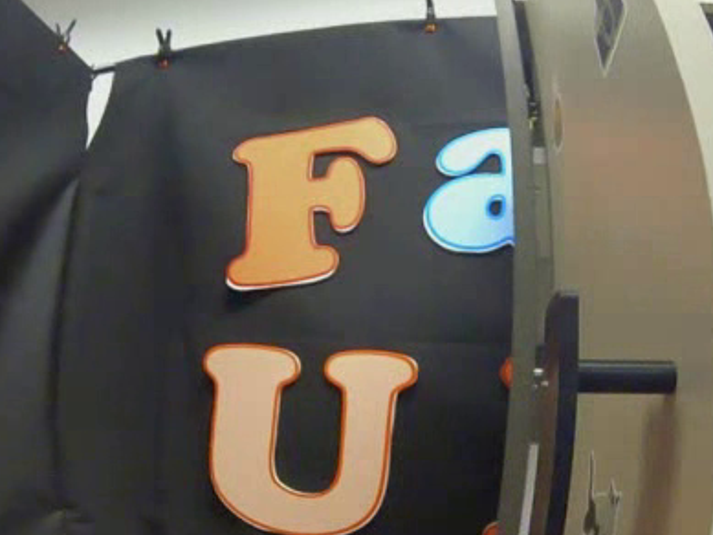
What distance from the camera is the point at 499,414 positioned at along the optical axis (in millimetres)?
802

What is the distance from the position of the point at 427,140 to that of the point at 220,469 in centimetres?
70.1

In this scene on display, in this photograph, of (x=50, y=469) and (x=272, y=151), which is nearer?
(x=50, y=469)

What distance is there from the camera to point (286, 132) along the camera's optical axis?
1.033 m

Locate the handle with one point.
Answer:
[559,446]

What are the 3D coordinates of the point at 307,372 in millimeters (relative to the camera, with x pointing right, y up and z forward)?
(-74, -181, 873)

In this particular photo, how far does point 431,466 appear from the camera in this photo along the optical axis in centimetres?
80.0

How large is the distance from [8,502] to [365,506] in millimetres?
540

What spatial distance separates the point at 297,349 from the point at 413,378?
187mm

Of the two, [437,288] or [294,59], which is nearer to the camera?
[437,288]

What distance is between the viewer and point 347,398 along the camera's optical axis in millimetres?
848

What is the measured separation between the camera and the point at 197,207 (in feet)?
3.344

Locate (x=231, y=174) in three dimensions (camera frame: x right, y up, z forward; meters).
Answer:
(-0.221, 0.191, 1.026)

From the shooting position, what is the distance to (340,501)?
807mm

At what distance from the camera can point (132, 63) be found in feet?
3.906

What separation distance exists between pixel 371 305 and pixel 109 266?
454 millimetres

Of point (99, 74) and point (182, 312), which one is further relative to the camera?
point (99, 74)

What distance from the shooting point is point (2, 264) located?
77.8 centimetres
